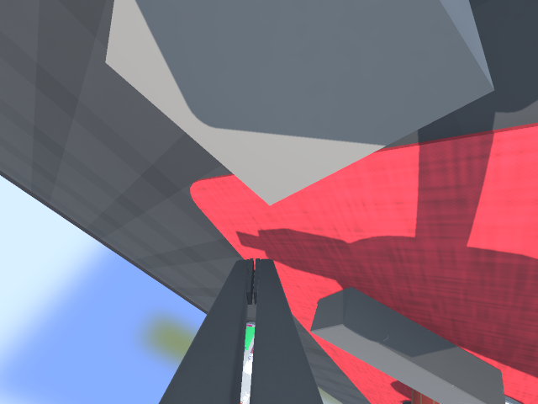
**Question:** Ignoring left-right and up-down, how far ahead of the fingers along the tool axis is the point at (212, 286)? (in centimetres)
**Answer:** 9.2 centimetres.

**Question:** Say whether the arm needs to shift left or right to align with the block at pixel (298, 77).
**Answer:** Right.

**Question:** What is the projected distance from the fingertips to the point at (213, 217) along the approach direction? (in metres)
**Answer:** 0.034 metres.

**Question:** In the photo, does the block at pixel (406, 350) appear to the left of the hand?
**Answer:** No.

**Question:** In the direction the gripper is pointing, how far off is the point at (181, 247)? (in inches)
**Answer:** 2.9 inches.

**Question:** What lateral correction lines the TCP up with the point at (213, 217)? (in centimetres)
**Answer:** Left by 2.5 centimetres.

